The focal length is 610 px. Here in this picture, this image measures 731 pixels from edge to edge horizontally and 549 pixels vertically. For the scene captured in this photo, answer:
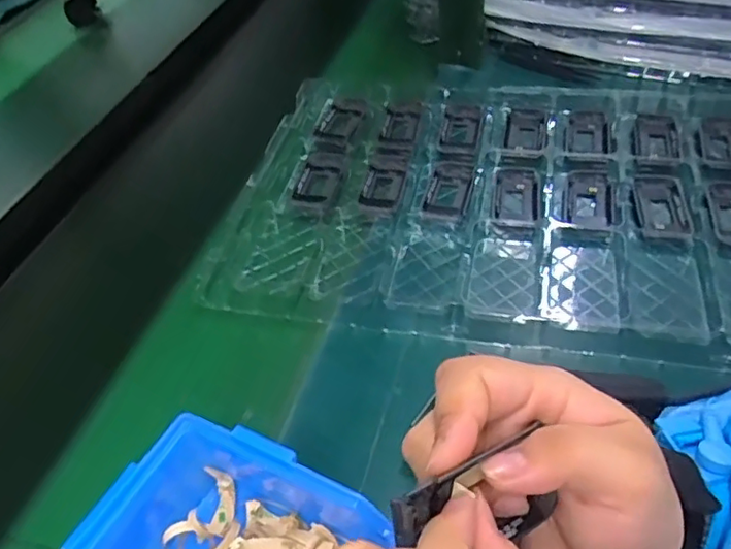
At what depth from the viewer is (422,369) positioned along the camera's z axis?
41.2 centimetres

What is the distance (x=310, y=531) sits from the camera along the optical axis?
33.4cm

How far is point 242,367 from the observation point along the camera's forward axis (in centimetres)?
48.4

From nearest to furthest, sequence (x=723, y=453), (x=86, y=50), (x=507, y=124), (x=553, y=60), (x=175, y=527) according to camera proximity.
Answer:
1. (x=723, y=453)
2. (x=175, y=527)
3. (x=507, y=124)
4. (x=553, y=60)
5. (x=86, y=50)

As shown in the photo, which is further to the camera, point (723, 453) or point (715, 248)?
point (715, 248)

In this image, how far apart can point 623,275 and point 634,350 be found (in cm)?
6.3

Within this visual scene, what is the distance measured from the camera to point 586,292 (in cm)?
44.1

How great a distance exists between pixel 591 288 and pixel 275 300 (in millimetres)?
234

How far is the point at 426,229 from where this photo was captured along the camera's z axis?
1.655 ft

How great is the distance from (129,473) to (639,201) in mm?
434

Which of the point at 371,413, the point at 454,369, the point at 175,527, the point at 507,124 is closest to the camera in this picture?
the point at 454,369

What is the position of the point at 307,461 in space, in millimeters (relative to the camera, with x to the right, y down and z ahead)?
(-35, 113, 369)

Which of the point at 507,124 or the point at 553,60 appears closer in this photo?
the point at 507,124

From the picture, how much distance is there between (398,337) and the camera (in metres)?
0.436

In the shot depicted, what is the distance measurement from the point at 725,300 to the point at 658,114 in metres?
0.219

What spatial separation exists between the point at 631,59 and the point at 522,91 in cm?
12.9

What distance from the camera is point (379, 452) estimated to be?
0.376 meters

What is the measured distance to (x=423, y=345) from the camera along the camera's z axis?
0.428m

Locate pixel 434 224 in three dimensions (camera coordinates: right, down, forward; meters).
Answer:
(0.057, -0.041, 0.505)

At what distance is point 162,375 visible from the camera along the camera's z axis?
505 mm

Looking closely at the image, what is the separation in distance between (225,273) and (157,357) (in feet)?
0.320

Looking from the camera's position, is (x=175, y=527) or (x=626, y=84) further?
(x=626, y=84)

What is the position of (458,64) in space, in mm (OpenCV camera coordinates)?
(101, -226, 664)
